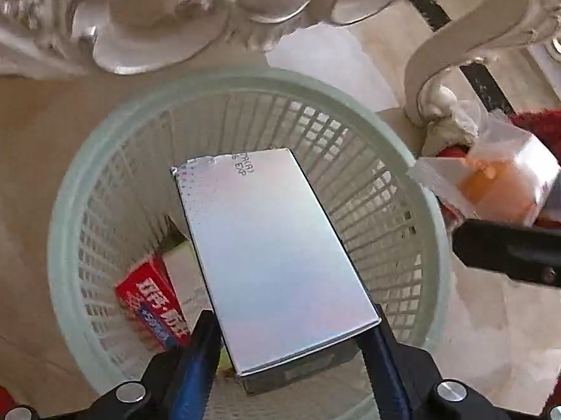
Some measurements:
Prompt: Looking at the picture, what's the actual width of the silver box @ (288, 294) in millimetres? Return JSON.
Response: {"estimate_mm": 36}

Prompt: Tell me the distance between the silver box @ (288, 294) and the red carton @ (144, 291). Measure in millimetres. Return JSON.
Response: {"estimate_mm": 203}

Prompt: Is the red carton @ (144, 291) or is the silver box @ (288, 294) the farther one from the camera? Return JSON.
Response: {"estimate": "red carton"}

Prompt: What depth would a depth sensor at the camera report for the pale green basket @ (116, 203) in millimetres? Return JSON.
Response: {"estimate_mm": 243}

